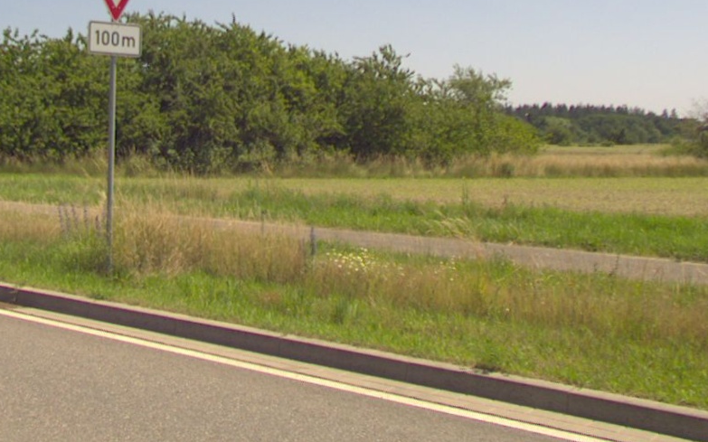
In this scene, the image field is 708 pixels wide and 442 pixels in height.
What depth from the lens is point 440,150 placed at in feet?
168

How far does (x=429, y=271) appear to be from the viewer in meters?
11.0

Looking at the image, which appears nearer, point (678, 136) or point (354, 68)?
point (354, 68)

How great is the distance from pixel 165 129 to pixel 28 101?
21.5 feet

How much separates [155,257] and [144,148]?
111 ft

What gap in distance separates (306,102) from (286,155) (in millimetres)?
5011

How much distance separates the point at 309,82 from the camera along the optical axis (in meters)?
52.5

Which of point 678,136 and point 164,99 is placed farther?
point 678,136

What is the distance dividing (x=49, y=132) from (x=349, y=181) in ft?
49.6

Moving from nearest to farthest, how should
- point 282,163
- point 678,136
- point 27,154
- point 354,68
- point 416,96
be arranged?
point 27,154
point 282,163
point 416,96
point 354,68
point 678,136

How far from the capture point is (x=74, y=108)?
136 ft

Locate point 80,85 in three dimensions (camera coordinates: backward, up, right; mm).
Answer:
(-41284, 6174, -12973)

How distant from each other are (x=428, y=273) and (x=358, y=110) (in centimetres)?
4062

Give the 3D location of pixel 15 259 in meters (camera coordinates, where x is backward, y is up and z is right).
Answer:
(-9.79, -0.46, -3.79)

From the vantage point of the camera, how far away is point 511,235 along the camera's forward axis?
47.0ft

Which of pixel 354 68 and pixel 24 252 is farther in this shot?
pixel 354 68

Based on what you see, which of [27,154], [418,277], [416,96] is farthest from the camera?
[416,96]

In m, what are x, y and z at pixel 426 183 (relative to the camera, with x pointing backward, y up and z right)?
(-48.75, 2.00, 3.65)

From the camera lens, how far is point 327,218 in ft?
54.0

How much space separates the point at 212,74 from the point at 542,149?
20.6 meters

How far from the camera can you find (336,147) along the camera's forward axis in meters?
52.0

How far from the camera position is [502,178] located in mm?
50386

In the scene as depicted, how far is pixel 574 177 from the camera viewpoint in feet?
175
